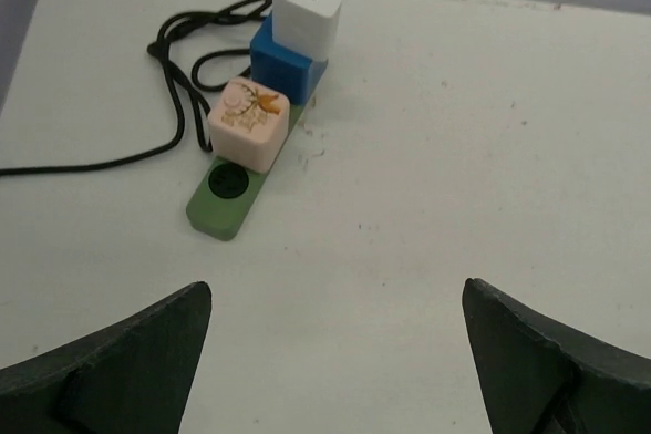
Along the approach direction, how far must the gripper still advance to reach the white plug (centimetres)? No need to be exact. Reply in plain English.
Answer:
Roughly 28 centimeters.
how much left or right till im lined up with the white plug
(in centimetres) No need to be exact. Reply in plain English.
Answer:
Best guess: 3 centimeters left.
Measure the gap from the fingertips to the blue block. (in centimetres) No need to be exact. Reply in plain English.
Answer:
About 30 centimeters straight-line.
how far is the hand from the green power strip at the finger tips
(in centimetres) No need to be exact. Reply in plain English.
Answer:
Around 28 centimeters to the green power strip.
